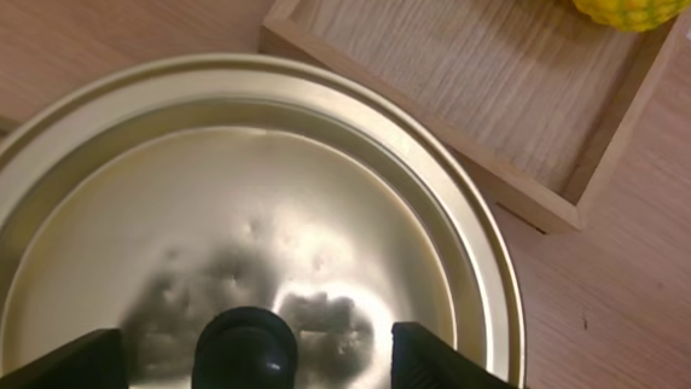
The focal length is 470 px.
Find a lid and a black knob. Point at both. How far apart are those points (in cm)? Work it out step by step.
Lid: pixel (190, 189), depth ≈ 13.3 cm
Black knob: pixel (244, 373), depth ≈ 11.7 cm
Difference across the image ≈ 5.1 cm
Depth difference = 13.3 − 11.7 = 1.6 cm
Straight-line distance = √(difference across the image² + depth difference²) = √(5.1² + 1.6²) = 5.3 cm
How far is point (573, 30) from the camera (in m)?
0.219
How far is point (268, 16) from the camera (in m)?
0.182
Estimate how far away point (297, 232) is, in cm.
13.6
